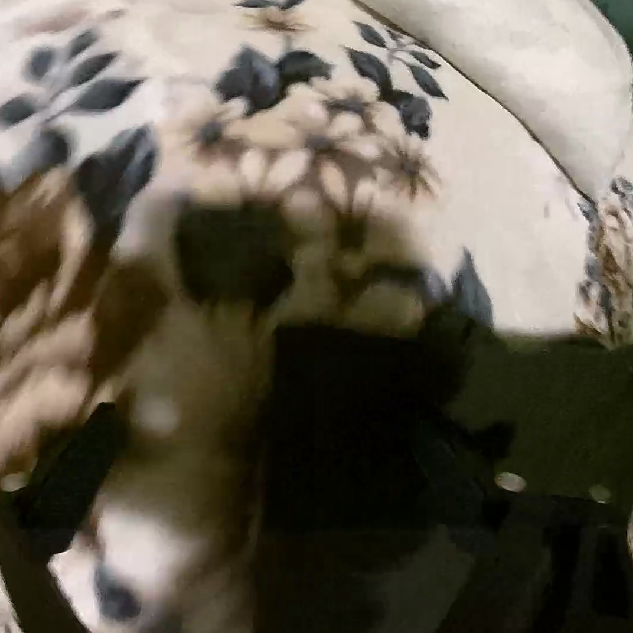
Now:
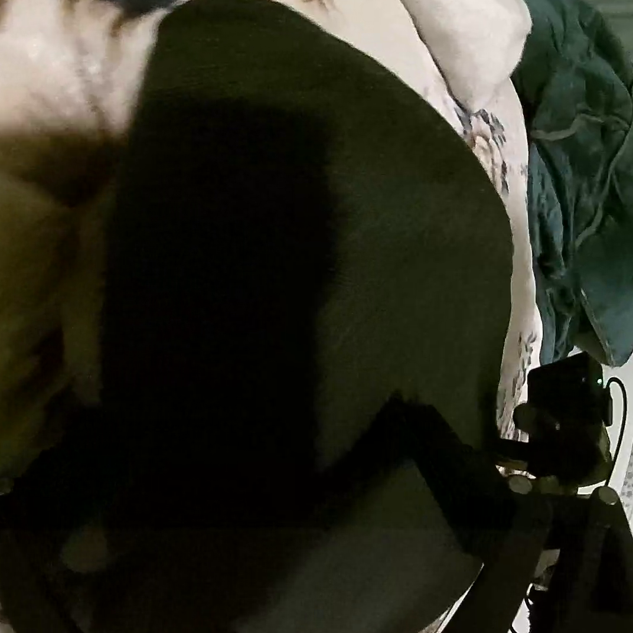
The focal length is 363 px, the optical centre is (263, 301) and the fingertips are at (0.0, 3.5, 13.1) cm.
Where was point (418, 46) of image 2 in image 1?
[532, 155]
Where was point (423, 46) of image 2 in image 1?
[538, 148]
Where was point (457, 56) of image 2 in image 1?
[574, 152]
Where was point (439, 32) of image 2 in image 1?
[547, 129]
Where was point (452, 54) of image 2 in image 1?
[564, 150]
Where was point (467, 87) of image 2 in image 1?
[586, 178]
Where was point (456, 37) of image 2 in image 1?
[568, 132]
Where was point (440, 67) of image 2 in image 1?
[559, 163]
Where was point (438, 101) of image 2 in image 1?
[560, 208]
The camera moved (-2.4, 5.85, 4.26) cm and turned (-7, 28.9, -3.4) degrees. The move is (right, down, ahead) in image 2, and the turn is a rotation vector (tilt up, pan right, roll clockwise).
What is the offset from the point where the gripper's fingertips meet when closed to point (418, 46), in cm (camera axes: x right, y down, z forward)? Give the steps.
Same point in image 1: (532, 155)
Lens distortion: too large to triangulate
Depth ≈ 17.9 cm
Right of the camera ≈ 10.3 cm
Down from the camera ≈ -16.8 cm
From the fingertips = (right, down, depth) − fingertips = (10.3, -16.8, 17.9) − (0.0, 3.5, 13.1) = (10.3, -20.3, 4.8) cm
Would closing now pinch that exact spot? no
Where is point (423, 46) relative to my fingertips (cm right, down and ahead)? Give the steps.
Same point in image 1: (538, 148)
Lens distortion: too large to triangulate
Depth ≈ 18.4 cm
Right of the camera ≈ 10.9 cm
Down from the camera ≈ -17.4 cm
From the fingertips = (right, down, depth) − fingertips = (10.9, -17.4, 18.4) − (0.0, 3.5, 13.1) = (10.9, -20.9, 5.3) cm
Would closing now pinch that exact spot? no
